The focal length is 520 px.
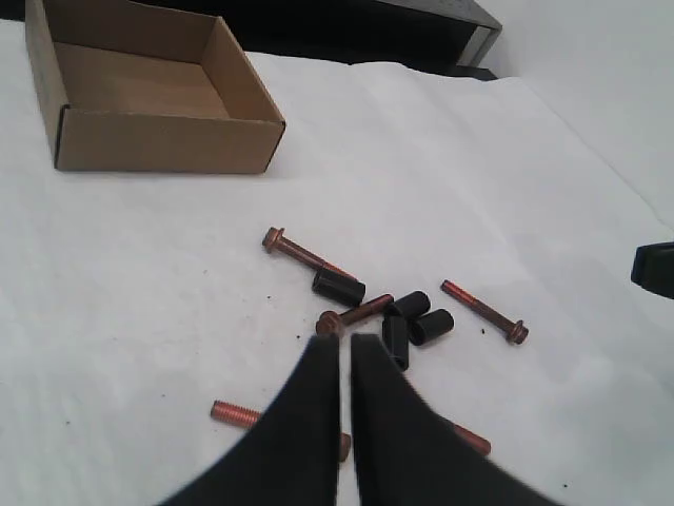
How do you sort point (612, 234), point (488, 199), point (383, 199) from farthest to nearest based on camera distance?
point (612, 234) → point (488, 199) → point (383, 199)

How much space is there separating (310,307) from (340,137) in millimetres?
224

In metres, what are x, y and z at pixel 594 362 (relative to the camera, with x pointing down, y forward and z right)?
(0.109, 0.436, 0.213)

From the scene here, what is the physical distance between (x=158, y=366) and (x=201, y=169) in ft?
0.533

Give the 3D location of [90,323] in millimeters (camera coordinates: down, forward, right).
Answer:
(48, 271, -128)

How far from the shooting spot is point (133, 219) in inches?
12.99

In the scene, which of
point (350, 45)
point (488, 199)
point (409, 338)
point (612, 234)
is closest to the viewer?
point (409, 338)

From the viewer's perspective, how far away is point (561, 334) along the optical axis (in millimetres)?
443

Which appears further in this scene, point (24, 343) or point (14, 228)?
point (14, 228)

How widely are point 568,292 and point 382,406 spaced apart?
462 mm

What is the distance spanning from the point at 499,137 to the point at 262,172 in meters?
0.394

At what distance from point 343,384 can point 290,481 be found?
0.253 m

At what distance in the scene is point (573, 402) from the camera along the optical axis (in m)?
0.390

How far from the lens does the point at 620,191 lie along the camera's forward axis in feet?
2.439

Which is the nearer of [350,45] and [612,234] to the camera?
[612,234]

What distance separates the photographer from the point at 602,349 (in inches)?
17.89

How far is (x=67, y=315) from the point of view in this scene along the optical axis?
0.883ft

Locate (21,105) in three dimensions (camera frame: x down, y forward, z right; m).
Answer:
(-0.084, 0.356, -0.214)

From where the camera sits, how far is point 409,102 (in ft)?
2.100

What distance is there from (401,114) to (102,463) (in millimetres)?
483

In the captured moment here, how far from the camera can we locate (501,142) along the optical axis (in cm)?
68.1

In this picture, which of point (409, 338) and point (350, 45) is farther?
point (350, 45)

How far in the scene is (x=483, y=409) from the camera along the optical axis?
346mm
